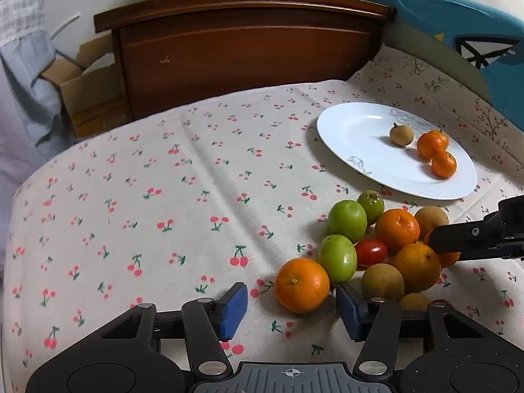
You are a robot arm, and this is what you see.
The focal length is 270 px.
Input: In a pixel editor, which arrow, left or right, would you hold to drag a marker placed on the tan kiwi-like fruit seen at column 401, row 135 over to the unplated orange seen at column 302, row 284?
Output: left
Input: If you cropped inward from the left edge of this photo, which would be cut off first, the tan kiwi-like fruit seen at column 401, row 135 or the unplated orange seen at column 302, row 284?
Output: the unplated orange
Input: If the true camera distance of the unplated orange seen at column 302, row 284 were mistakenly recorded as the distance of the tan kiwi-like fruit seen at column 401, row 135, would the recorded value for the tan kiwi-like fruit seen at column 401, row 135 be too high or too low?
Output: too low
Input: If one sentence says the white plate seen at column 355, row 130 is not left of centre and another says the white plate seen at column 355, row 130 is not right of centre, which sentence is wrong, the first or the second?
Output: the second
